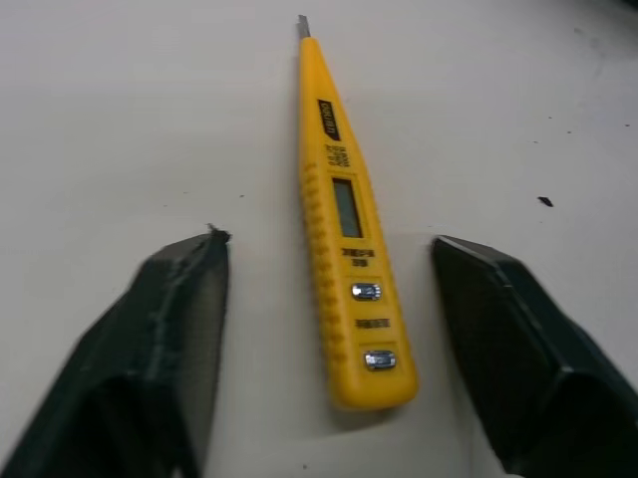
Operator: will need to grip the yellow tester pen at pixel (369, 358), how wide is it
Roughly is fine.
Robot: 17 mm wide.
